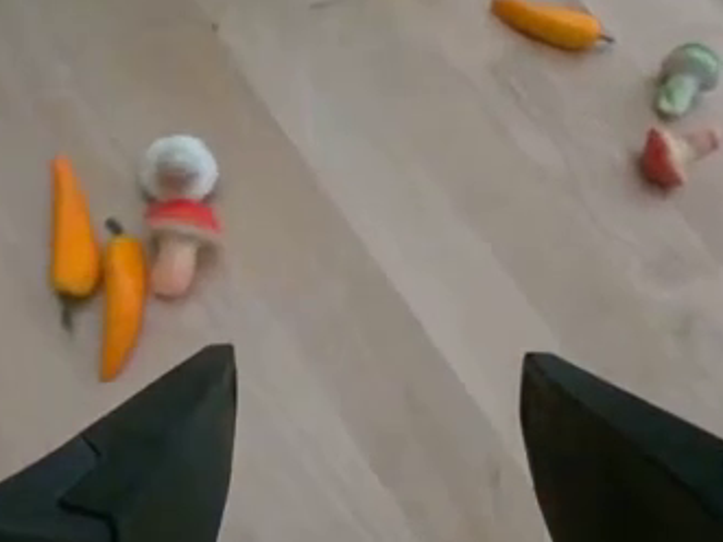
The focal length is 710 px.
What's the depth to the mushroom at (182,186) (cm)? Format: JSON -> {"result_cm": 26.6}
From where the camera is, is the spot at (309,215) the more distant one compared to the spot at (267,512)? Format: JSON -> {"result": true}
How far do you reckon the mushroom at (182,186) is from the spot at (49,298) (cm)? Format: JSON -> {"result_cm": 6.3}
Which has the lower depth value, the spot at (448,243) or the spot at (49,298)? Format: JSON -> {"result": "spot at (49,298)"}
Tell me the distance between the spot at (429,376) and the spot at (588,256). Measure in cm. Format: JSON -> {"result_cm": 9.4}
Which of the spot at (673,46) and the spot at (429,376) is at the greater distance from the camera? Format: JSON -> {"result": "spot at (673,46)"}
